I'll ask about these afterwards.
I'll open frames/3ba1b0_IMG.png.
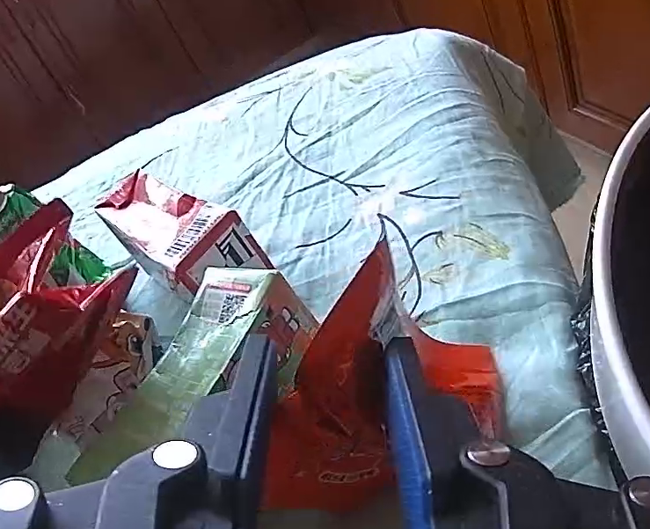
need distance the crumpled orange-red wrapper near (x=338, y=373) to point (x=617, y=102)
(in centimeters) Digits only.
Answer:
73.6
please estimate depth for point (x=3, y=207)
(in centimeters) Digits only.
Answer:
21.6
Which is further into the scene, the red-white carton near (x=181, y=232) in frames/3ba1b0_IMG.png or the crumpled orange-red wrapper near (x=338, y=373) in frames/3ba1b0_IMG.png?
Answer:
red-white carton
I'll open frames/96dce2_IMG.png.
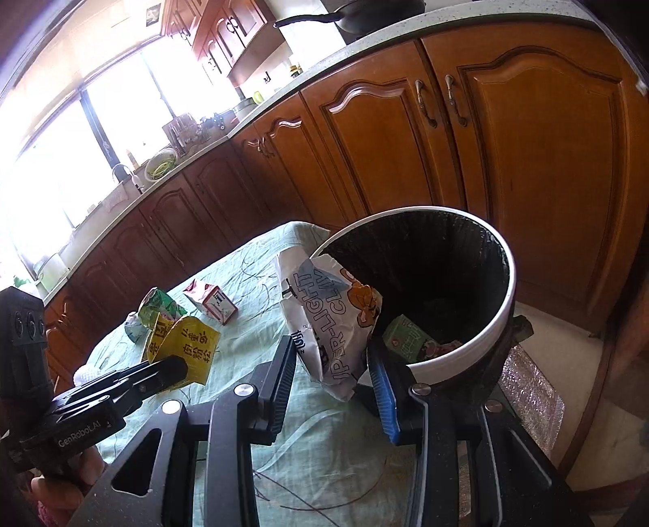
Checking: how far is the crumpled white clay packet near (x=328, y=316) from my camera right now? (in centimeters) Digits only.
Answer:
11.1
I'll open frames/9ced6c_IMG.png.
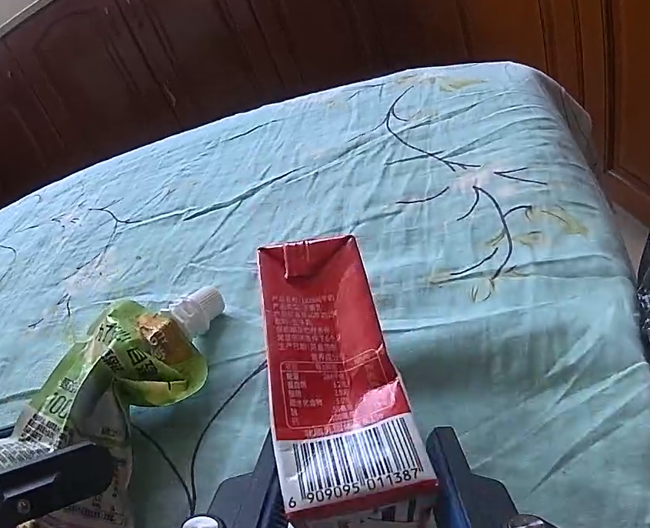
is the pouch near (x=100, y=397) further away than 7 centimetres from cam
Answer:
Yes.
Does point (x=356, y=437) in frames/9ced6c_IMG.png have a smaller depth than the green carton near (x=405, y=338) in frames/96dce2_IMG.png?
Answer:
Yes.
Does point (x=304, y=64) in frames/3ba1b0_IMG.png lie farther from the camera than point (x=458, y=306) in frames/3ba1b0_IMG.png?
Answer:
Yes.
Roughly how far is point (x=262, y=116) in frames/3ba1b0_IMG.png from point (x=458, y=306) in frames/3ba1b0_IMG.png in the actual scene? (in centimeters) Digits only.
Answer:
20.8
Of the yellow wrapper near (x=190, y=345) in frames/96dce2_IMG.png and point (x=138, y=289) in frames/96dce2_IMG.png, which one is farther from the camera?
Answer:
point (x=138, y=289) in frames/96dce2_IMG.png
